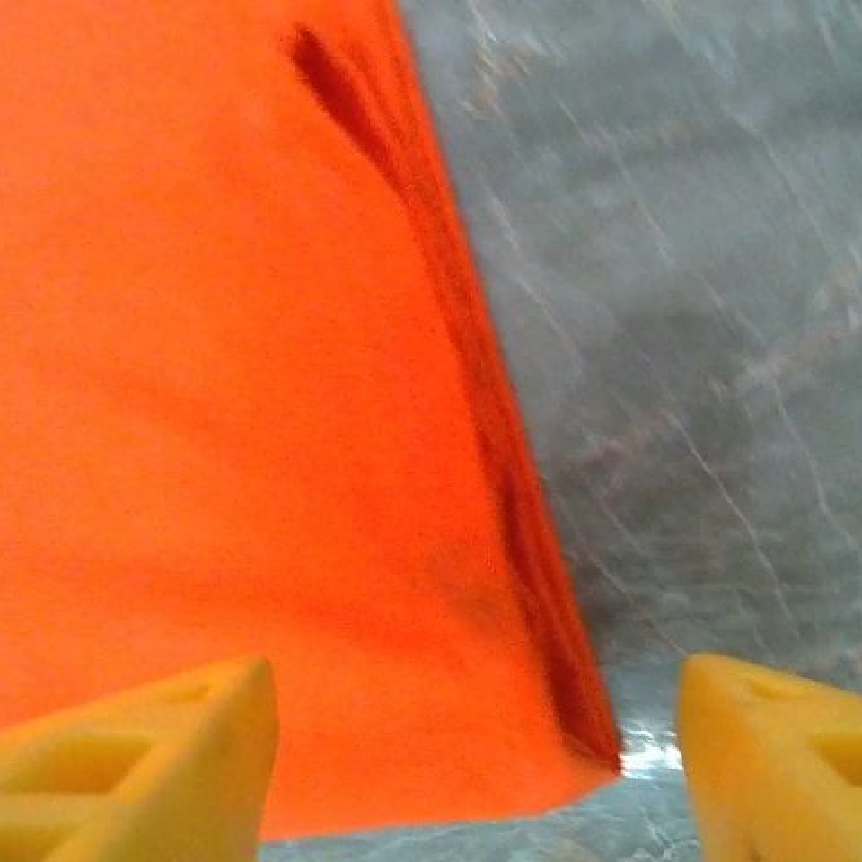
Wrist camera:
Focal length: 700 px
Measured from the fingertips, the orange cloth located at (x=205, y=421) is 8.1 cm away.
